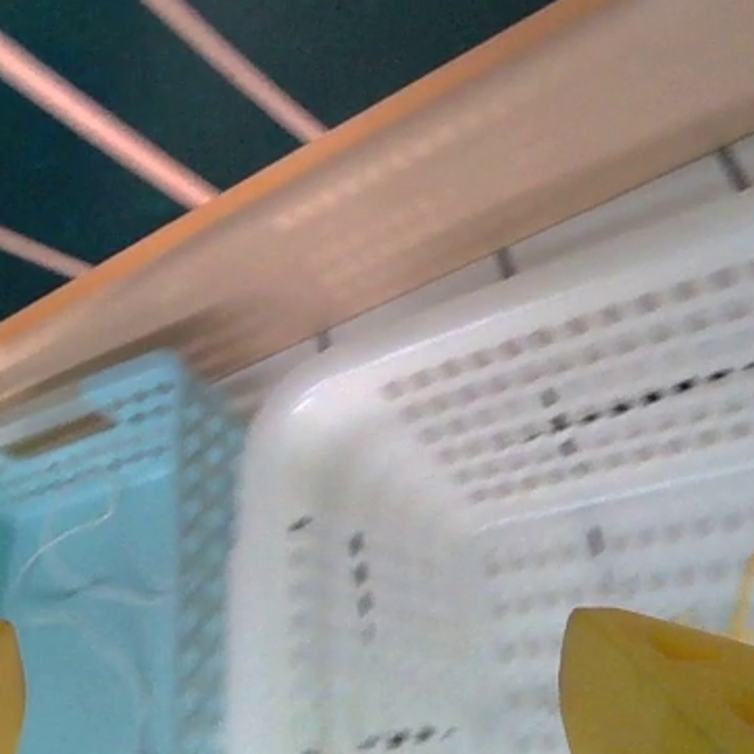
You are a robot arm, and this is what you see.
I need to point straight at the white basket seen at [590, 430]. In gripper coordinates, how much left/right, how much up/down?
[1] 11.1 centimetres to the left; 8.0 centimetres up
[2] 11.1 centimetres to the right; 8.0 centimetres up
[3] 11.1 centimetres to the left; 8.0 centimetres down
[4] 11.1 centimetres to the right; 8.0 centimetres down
4
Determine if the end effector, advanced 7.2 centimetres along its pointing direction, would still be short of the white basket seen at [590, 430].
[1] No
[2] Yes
2
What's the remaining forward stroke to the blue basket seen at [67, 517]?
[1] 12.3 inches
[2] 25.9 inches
1
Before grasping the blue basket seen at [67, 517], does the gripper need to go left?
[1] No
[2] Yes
2
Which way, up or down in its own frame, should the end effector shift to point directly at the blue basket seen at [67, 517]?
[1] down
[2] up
1
